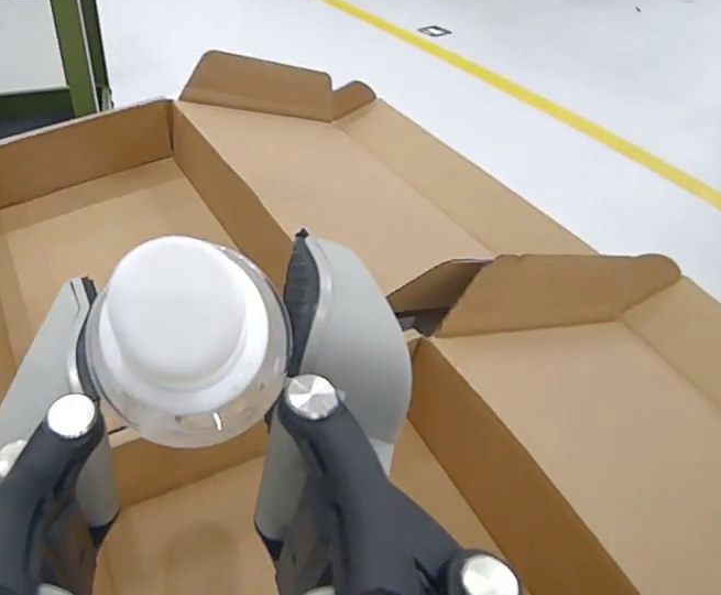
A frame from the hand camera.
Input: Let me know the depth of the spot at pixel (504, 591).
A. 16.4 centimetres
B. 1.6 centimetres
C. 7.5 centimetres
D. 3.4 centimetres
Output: C
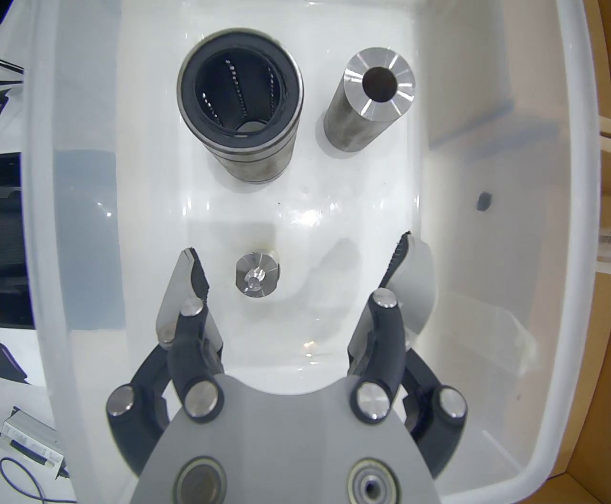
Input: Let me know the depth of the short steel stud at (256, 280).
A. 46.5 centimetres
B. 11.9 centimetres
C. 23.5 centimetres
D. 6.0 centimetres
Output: B
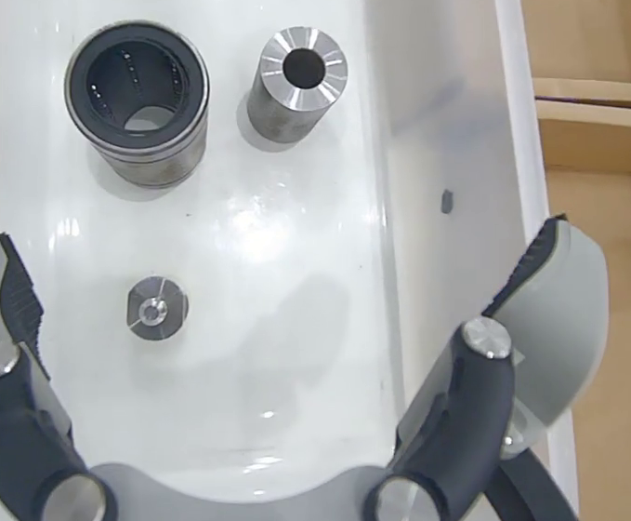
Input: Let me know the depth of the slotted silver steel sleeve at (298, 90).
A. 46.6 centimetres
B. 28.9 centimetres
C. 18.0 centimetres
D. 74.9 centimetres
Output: C
